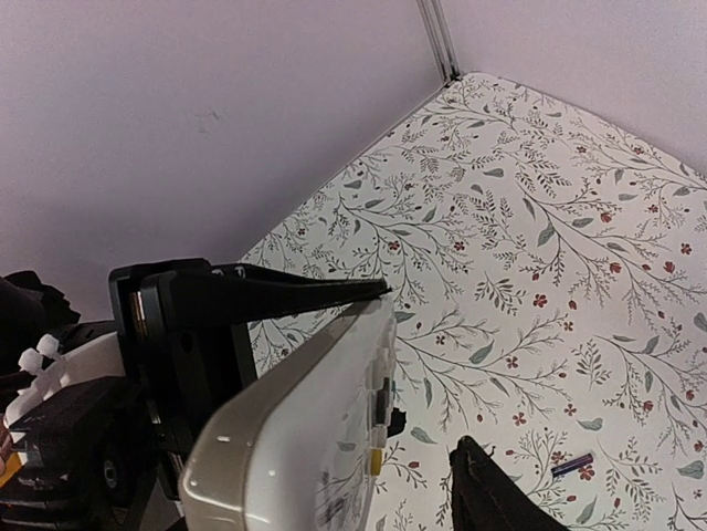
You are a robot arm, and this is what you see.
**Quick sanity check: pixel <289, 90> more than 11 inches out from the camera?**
Yep.

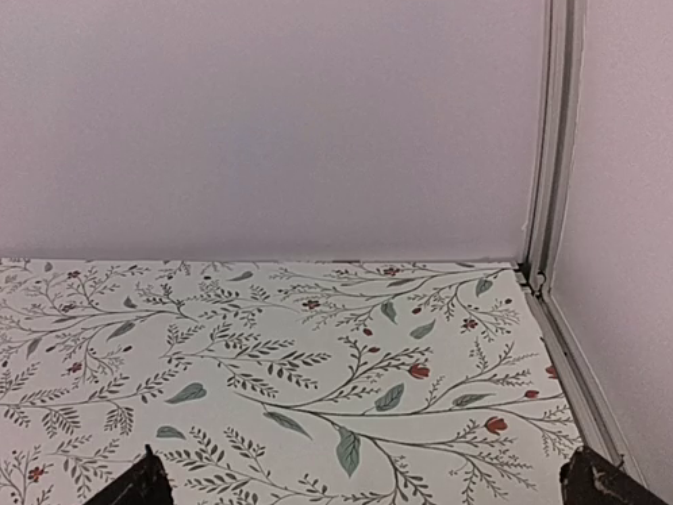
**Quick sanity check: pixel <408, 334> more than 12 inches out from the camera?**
Yep.

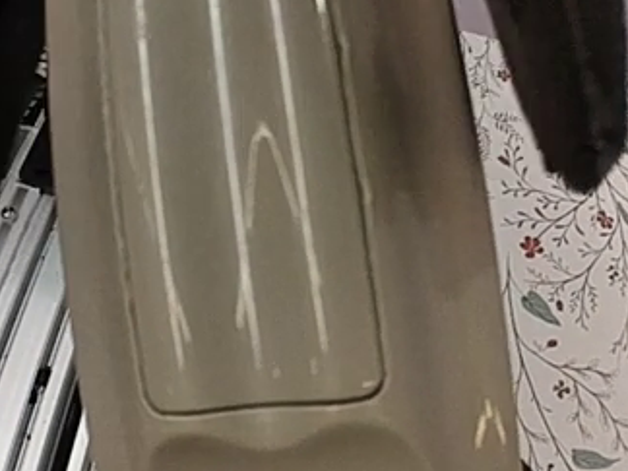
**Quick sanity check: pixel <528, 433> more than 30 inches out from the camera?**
Nope.

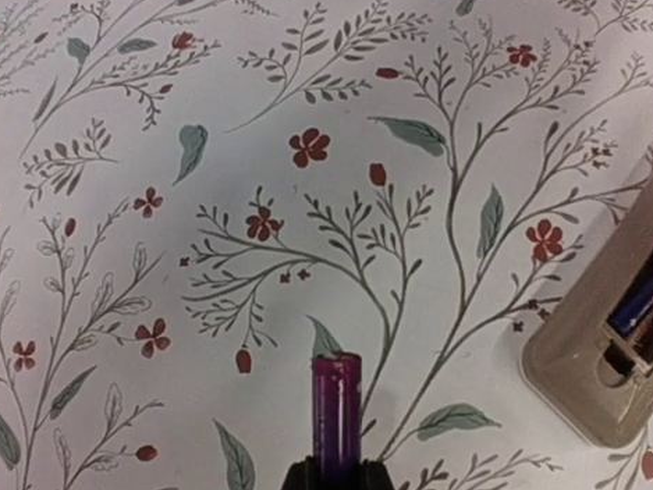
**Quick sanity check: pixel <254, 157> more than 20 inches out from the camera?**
Nope.

